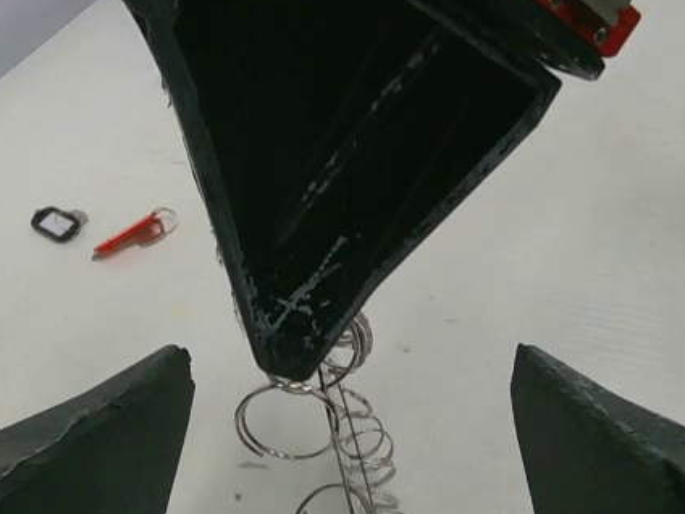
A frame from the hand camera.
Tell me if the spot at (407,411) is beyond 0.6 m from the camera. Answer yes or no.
no

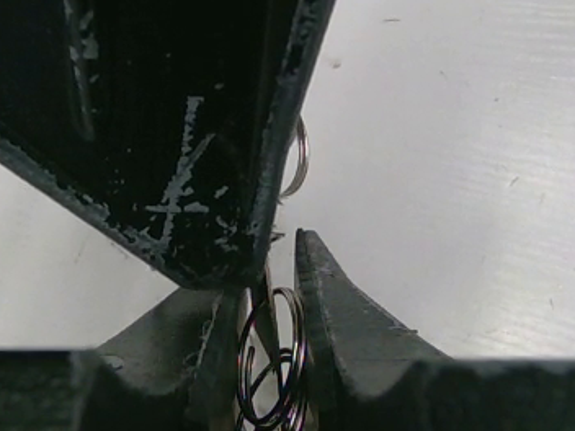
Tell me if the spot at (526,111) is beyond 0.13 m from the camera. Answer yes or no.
yes

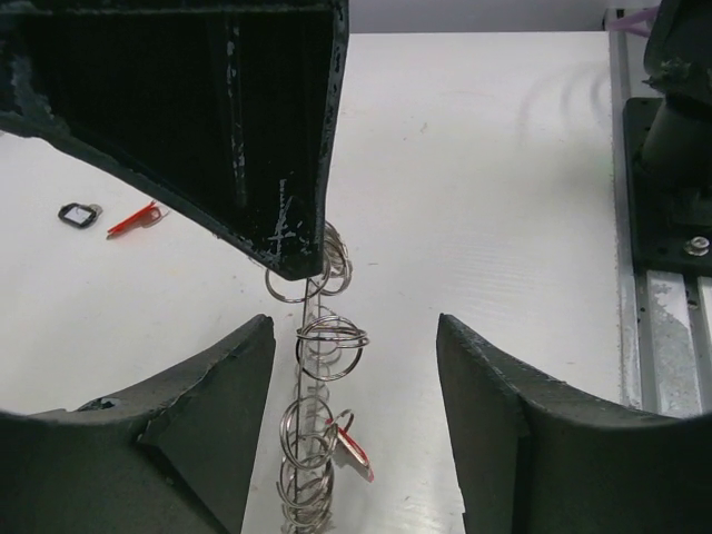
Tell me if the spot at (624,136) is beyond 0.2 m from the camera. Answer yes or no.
yes

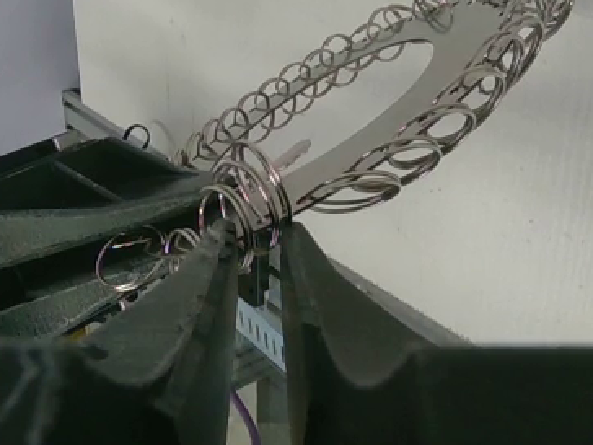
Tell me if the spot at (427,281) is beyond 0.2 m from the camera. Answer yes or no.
yes

